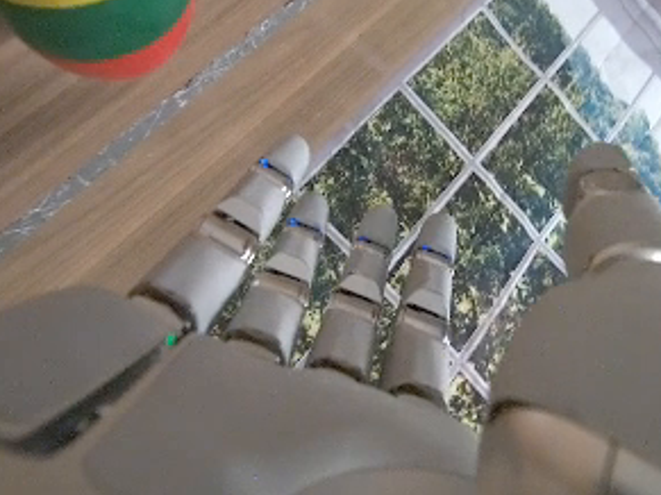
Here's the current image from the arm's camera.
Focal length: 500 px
Query: What is the distance between the camera and the spot at (419, 144) (centimeters)? No need to be exact. Write numbers in words.
Result: Sixty-four centimetres
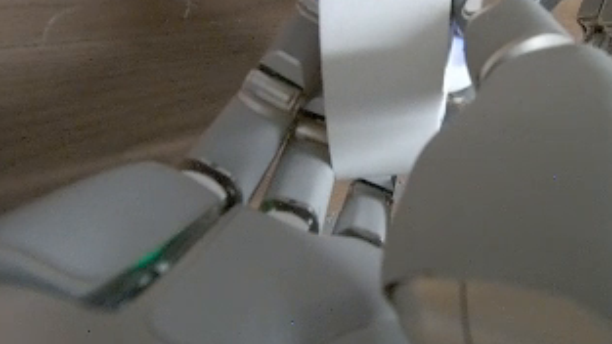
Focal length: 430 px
Query: What is the distance between the camera and the spot at (145, 129) (centimeters)? No need to be exact. Write numbers in words.
Result: Twenty-five centimetres
